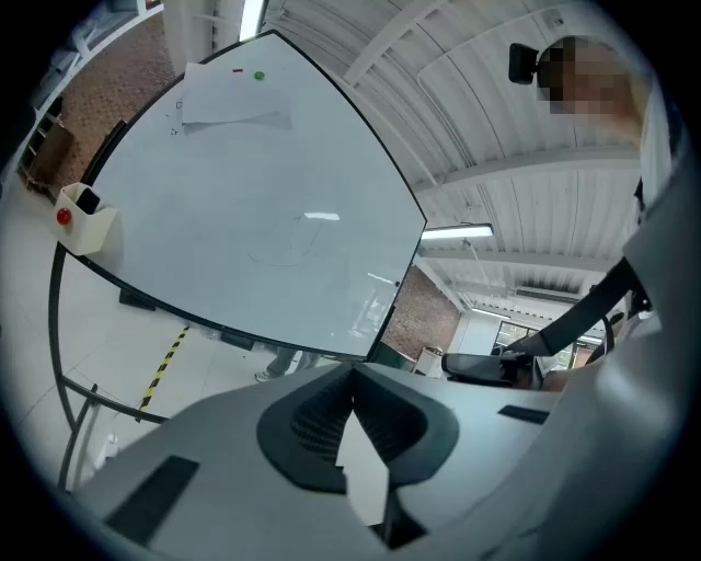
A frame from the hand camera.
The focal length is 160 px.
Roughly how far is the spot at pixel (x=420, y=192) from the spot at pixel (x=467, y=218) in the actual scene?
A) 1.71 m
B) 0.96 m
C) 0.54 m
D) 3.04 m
B) 0.96 m
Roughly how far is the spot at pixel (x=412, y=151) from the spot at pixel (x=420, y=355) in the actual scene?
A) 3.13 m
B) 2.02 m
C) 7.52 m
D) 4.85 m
D) 4.85 m
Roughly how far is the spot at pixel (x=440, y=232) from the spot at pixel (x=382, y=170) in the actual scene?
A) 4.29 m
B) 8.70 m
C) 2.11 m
C) 2.11 m
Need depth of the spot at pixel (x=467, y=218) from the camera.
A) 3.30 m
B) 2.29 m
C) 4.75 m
B) 2.29 m
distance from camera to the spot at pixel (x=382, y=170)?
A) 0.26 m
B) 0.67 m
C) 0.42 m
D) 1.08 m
B) 0.67 m
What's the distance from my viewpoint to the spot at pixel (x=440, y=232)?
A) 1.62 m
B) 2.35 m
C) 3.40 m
B) 2.35 m
